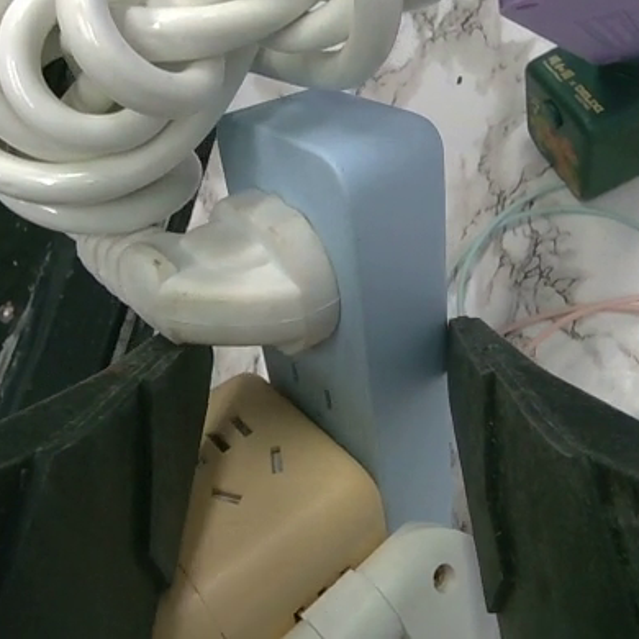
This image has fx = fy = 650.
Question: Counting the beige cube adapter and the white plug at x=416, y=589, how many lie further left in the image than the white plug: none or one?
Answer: One.

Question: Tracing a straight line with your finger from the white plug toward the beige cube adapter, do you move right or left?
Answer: Left.

